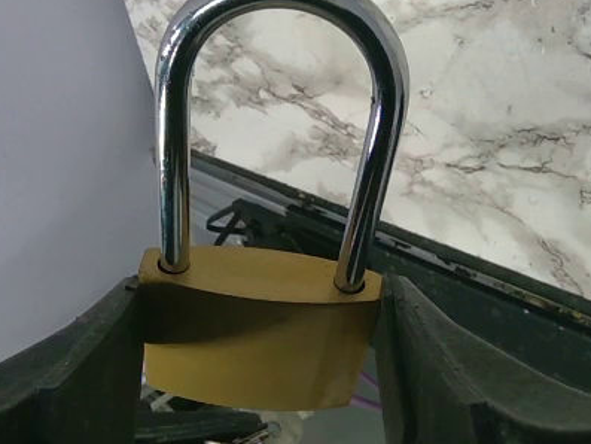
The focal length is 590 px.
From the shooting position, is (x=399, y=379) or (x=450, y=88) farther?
(x=450, y=88)

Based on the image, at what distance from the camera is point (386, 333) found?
0.434 feet

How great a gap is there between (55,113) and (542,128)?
55.6 centimetres

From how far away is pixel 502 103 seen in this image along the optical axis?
32.6 cm

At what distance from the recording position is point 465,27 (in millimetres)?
320

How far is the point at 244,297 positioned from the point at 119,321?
30 mm

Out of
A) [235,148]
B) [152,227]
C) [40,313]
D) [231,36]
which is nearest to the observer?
[231,36]

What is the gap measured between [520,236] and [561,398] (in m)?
0.312

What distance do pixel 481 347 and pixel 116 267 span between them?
0.746 meters

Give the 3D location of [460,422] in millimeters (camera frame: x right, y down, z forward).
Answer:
(21, 25, 73)

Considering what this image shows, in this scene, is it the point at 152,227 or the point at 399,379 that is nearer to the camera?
the point at 399,379

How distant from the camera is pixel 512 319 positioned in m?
0.406

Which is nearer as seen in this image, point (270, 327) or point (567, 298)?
point (270, 327)

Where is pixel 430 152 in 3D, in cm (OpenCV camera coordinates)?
(9.0, -4.6, 38.7)

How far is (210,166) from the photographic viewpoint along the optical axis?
0.663 m

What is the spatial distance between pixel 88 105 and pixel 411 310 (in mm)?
664

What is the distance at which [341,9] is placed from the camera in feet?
0.332

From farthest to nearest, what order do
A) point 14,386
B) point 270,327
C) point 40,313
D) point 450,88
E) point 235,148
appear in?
1. point 40,313
2. point 235,148
3. point 450,88
4. point 270,327
5. point 14,386

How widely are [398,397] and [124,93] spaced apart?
26.53 inches

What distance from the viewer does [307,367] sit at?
143mm

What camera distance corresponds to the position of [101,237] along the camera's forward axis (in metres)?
0.762

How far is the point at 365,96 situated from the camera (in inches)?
16.12

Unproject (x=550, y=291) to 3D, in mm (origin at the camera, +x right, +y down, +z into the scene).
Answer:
(161, 44, 368)
